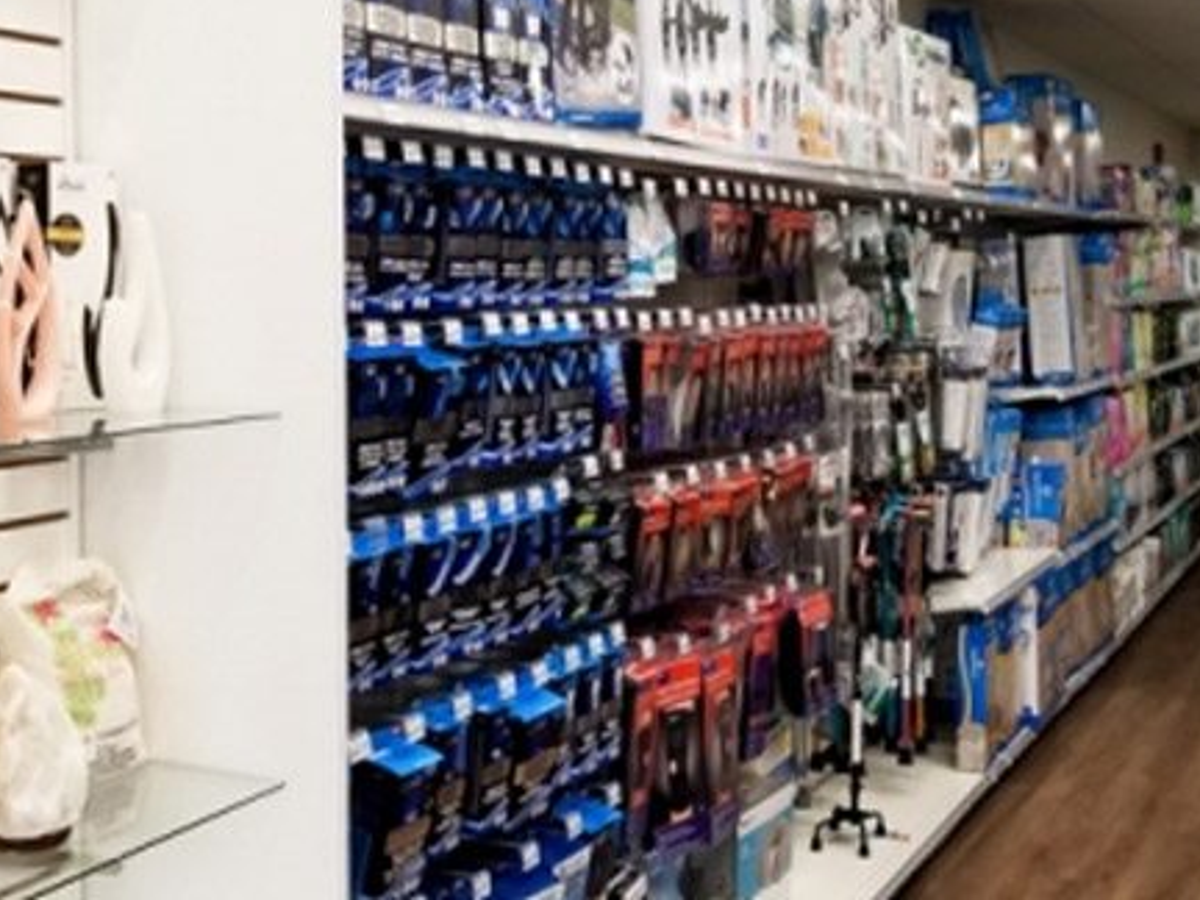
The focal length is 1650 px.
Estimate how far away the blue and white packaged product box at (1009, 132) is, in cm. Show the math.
Edge pixels: (1006, 82), (1011, 193)
Actual size ≈ 39.1 cm
Size in pixels = sqrt((1011 - 1006)^2 + (193 - 82)^2) = 111 px
Distance = focal length * actual size / size in pixels = 1650 * 39.1 / 111 = 581.2 cm
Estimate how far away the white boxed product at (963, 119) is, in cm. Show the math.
Edge pixels: (960, 69), (963, 185)
Actual size ≈ 38.5 cm
Size in pixels = sqrt((963 - 960)^2 + (185 - 69)^2) = 116 px
Distance = focal length * actual size / size in pixels = 1650 * 38.5 / 116 = 547.6 cm
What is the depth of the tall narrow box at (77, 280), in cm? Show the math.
Edge pixels: (54, 162), (99, 406)
Actual size ≈ 32.4 cm
Size in pixels = sqrt((99 - 54)^2 + (406 - 162)^2) = 248 px
Distance = focal length * actual size / size in pixels = 1650 * 32.4 / 248 = 215.6 cm
